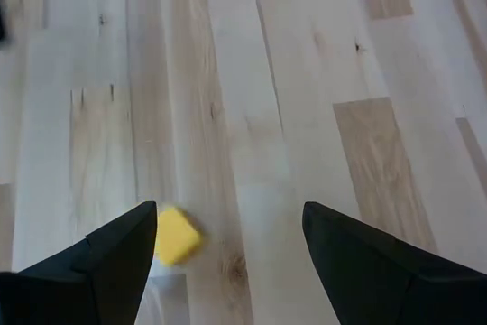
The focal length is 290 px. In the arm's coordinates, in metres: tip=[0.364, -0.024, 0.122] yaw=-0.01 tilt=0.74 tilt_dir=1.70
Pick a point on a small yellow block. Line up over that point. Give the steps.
Small yellow block: pixel (179, 238)
Where the gripper would land: (238, 248)
Offset right in the image ≈ -0.037 m
Offset up in the image ≈ 0.003 m
Image right, in the arm's axes = (cos(yaw), sin(yaw)) = (cos(-0.01), sin(-0.01)) = (1.000, -0.010)
Image up, in the arm's axes = (-sin(yaw), cos(yaw)) = (0.010, 1.000)
Move = offset right × image right + offset up × image up = -0.037 × (1.000, -0.010) + 0.003 × (0.010, 1.000) = (-0.037, 0.003) m
Goal = tip + move = (0.364, -0.024) + (-0.037, 0.003) = (0.327, -0.021) m
Length of the move = √((-0.037)² + 0.003²) = 0.037 m
Lined up to begin with (within 0.02 m)? 0.037 ≥ 0.02, so no
